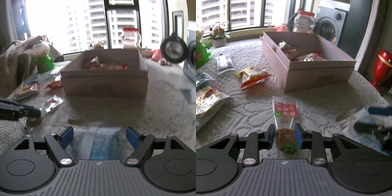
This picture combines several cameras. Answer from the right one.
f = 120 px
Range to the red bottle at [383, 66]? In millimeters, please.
Approximately 1051 mm.
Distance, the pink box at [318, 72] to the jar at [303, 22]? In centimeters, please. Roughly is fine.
About 26 cm apart.
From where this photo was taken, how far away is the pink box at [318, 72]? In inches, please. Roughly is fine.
I'd say 9 in.
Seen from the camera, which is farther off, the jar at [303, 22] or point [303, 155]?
The jar at [303, 22] sits farther back.
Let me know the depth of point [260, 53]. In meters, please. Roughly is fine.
That's 0.34 m.
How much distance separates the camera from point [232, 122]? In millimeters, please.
165 mm.
